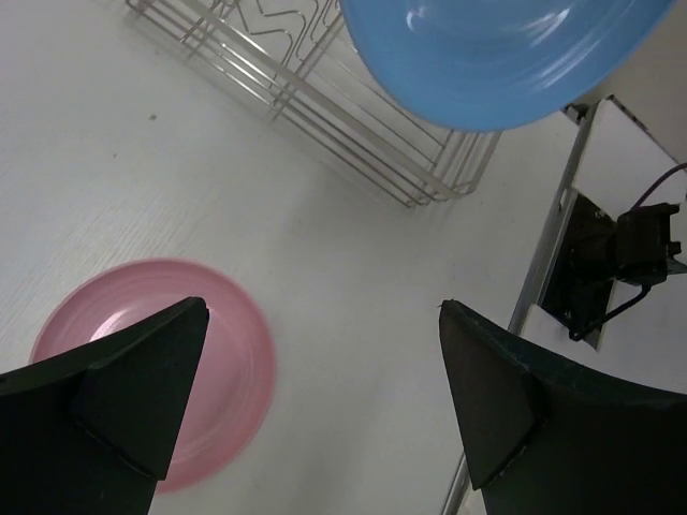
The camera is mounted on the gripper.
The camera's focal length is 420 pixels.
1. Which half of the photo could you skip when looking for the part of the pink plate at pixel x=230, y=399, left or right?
right
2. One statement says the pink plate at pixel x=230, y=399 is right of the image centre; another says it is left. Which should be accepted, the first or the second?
the second
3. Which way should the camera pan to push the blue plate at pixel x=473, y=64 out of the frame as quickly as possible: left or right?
left
